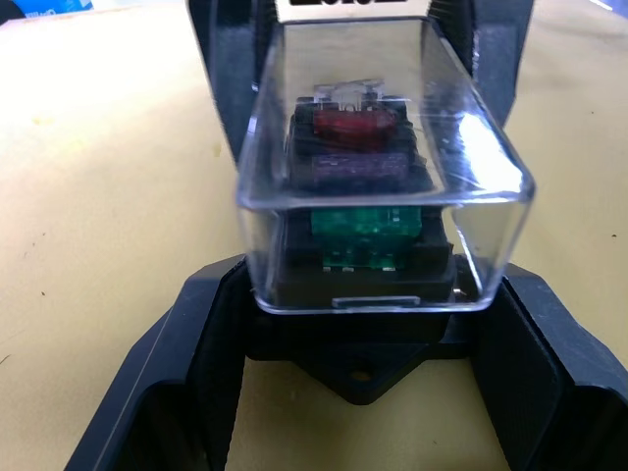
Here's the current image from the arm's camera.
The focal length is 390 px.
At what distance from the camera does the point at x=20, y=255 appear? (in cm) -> 13.3
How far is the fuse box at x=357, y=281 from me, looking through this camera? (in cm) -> 7.0
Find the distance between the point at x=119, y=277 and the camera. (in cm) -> 11.9
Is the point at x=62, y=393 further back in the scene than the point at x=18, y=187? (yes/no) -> No.
